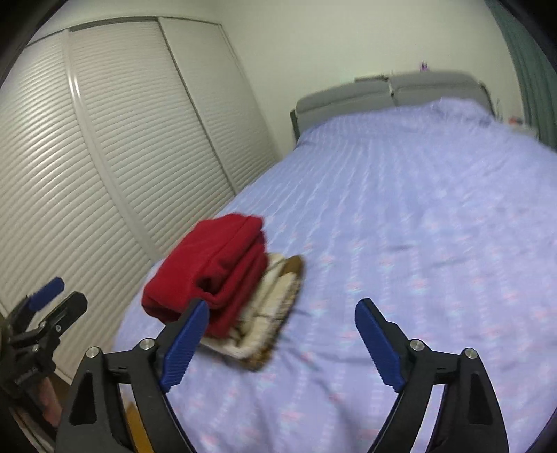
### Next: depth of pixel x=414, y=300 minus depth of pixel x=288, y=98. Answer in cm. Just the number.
-161.4

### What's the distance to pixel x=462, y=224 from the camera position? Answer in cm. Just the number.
32.8

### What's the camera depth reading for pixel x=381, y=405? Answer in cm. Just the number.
18.2

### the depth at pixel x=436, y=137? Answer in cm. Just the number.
70.5

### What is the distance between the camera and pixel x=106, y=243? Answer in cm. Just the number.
88.3

